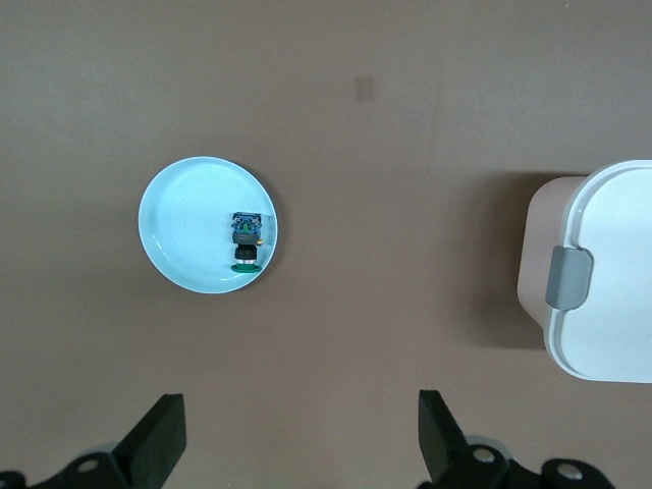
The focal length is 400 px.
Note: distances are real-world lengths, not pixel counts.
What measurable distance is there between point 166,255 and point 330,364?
0.283 m

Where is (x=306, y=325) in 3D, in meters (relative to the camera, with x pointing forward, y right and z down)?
(0.573, -0.034, 0.111)

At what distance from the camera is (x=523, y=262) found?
1.708 ft

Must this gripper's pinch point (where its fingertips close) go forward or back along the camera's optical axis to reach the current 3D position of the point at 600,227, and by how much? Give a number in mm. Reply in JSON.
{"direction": "forward", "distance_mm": 217}

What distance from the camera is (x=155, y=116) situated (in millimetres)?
505

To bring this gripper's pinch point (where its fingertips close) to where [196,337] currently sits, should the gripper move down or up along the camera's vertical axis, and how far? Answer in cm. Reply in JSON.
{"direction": "down", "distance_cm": 6.9}

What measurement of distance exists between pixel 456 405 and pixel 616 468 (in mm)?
289

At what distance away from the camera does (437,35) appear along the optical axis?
482 mm

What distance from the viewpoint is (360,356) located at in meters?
0.585

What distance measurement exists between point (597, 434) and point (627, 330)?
1.041 feet

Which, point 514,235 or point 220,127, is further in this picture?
point 514,235

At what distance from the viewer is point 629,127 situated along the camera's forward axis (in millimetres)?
507

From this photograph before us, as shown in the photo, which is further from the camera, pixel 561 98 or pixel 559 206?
pixel 561 98

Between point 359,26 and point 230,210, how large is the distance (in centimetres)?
28.2

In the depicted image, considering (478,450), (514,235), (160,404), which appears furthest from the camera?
(514,235)

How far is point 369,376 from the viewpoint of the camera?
23.35 inches

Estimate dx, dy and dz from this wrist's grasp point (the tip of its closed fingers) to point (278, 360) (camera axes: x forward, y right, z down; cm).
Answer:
(42.3, -6.5, 10.4)

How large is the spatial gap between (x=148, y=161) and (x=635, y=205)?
1.827 feet

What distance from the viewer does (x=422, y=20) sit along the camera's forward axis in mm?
478

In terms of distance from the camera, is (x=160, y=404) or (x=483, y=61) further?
(x=483, y=61)

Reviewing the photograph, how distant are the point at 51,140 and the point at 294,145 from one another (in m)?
0.320

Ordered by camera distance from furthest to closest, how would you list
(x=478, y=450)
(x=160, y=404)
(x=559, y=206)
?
(x=559, y=206) > (x=160, y=404) > (x=478, y=450)

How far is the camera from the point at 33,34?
1.587ft

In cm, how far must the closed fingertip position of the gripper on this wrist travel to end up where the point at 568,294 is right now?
34.4

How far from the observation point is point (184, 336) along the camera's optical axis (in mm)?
578

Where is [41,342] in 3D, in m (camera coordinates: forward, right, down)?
(0.582, -0.429, 0.140)

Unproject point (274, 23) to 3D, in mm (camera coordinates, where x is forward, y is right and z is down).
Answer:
(479, -67, -275)
